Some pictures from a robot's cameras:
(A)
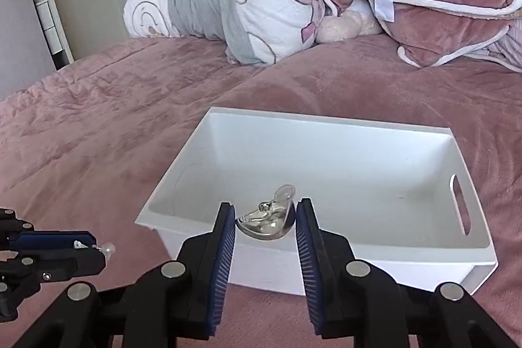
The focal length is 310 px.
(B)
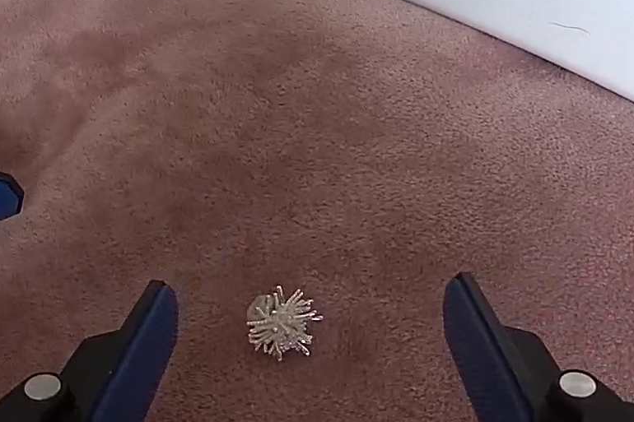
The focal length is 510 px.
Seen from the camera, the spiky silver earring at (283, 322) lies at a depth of 134 mm.
